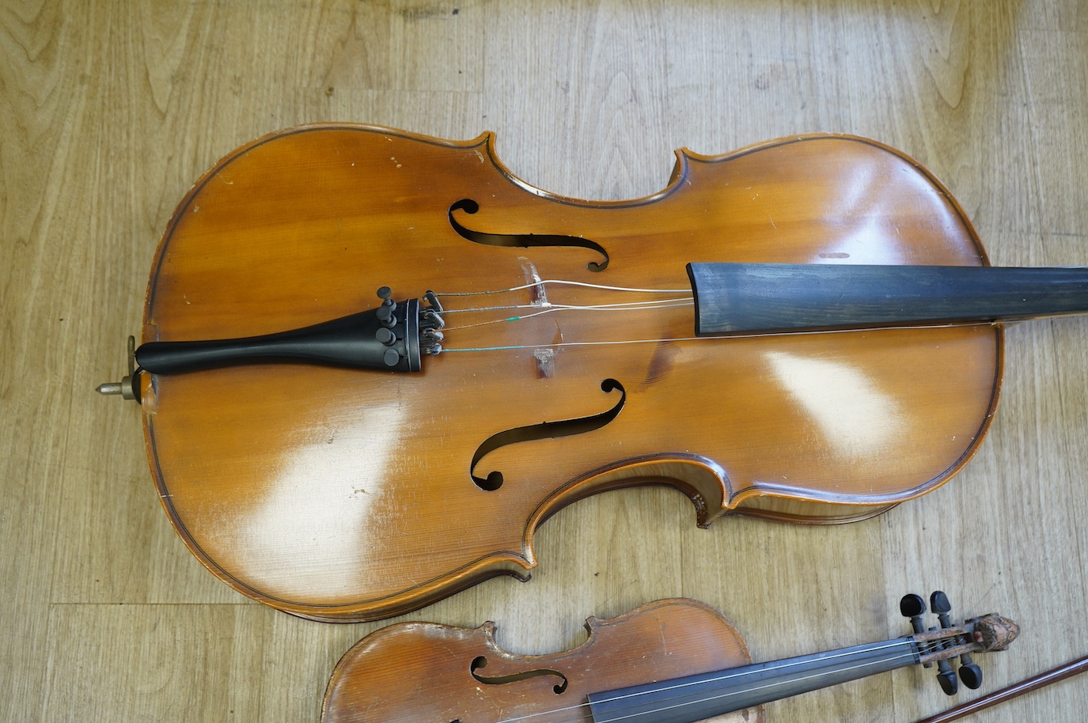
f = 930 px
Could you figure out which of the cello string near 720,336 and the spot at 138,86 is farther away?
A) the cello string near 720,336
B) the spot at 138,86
B)
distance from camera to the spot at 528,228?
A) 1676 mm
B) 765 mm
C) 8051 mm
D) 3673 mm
B)
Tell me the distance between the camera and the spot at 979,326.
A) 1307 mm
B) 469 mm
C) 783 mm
C)
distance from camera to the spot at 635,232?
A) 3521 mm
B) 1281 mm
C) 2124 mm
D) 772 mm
D)
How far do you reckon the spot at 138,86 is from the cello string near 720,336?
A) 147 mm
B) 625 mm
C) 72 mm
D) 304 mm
B)
